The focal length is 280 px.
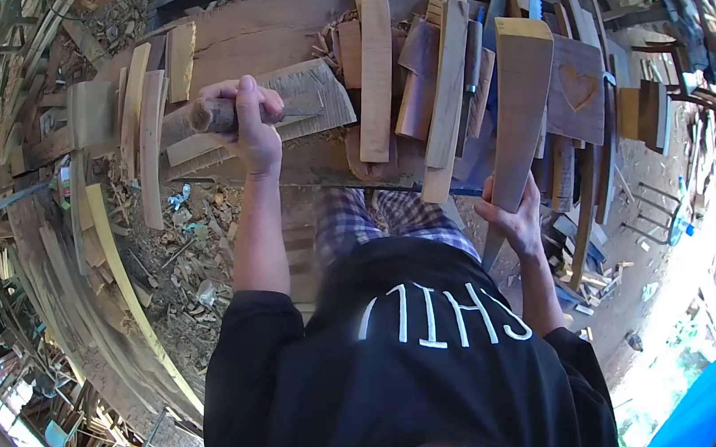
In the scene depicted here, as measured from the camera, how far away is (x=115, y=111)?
1.436ft

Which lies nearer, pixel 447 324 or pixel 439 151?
pixel 447 324

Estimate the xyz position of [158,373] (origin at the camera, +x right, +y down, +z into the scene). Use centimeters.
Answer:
(-191.3, 147.4, 181.9)

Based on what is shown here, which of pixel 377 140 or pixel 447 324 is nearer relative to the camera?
pixel 447 324

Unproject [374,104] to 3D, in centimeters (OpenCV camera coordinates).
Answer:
(2.9, -20.2, 43.6)

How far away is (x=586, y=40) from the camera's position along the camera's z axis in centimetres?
37.4

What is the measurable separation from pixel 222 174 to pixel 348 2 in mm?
448

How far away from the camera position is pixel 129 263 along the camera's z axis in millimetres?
1436

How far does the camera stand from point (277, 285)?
33.8 cm

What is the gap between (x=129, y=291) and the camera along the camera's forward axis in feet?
4.565

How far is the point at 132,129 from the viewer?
41.6 centimetres

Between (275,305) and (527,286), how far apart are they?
349 millimetres

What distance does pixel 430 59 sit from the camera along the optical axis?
15.70 inches

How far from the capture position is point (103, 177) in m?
1.236

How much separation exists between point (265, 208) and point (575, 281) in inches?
29.44

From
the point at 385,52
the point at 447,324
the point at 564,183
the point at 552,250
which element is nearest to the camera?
the point at 447,324

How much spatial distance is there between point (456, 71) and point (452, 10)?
11.9cm

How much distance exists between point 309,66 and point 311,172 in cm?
20.9

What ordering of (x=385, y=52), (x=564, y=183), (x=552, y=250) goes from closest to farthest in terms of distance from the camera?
(x=385, y=52) → (x=564, y=183) → (x=552, y=250)

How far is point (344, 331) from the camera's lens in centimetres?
22.6

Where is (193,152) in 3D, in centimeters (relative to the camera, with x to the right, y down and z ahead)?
(-30.4, -13.0, 43.2)

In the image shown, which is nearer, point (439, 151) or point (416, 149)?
point (439, 151)

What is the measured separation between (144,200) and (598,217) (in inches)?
40.99
